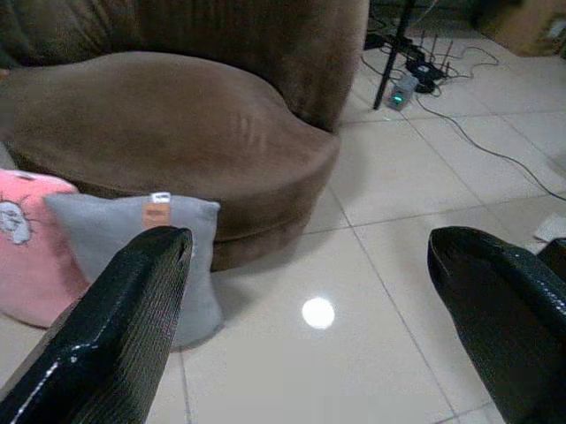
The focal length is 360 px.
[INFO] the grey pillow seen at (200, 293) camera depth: 72 cm
